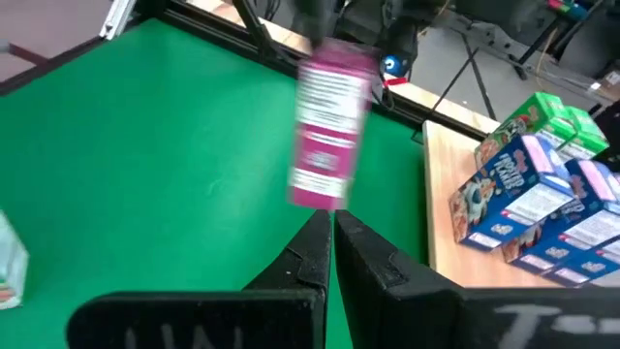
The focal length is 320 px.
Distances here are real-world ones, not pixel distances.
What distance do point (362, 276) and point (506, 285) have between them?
0.358 m

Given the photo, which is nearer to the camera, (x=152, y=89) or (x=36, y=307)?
(x=36, y=307)

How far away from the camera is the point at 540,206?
299 mm

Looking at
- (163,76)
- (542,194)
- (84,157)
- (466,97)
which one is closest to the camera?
(542,194)

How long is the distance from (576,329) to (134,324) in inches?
1.93

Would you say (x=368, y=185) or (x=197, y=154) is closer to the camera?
(x=197, y=154)

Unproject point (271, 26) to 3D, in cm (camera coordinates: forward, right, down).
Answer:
(67.3, -7.6, -31.5)

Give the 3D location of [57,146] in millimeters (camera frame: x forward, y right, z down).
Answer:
(338, -271, -29)

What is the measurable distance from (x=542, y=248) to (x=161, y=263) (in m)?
0.391

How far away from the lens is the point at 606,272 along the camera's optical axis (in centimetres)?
33.7

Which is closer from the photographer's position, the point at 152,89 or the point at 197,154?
the point at 197,154

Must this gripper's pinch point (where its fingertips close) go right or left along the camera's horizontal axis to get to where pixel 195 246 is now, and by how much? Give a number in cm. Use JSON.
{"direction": "left", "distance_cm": 12.2}

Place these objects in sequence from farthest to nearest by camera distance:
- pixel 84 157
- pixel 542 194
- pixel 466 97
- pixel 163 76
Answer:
pixel 466 97
pixel 163 76
pixel 84 157
pixel 542 194

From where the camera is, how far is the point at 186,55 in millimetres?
521

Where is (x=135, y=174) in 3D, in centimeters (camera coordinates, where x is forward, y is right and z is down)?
(34.3, -18.9, 0.1)

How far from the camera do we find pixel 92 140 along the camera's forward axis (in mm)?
357

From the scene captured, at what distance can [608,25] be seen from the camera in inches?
134.62

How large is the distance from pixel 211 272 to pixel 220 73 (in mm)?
343

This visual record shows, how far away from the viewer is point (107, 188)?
0.323 metres

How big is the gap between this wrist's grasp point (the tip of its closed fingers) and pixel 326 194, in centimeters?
13.9

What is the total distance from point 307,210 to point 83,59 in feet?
1.256

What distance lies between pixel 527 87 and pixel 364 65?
411.8 centimetres

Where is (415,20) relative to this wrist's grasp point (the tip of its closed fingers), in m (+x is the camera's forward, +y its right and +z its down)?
(0.085, 0.056, -0.113)

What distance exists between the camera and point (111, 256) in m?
0.281

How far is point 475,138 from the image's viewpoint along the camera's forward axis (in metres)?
0.626

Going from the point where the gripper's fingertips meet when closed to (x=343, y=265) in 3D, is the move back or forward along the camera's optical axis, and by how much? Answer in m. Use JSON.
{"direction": "back", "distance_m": 0.021}

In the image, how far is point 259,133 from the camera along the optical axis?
450 mm
